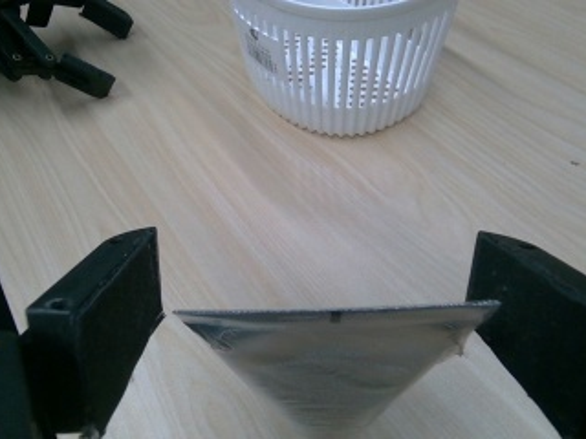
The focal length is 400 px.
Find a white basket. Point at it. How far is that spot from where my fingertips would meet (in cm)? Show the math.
Where the fingertips would meet: at (305, 242), depth ≈ 11.2 cm
White basket: at (341, 55), depth ≈ 22.4 cm
Forward = object depth − fingertip depth = 22.4 − 11.2 = 11.2 cm
Right of the fingertips ≈ 2.9 cm
Down from the fingertips ≈ -9.9 cm
Straight-line distance = √(forward² + right² + down²) = √(11.2² + 2.9² + (-9.9)²) = 15.2 cm
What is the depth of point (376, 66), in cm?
23.2
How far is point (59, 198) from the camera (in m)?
0.280
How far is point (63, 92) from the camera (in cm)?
34.2
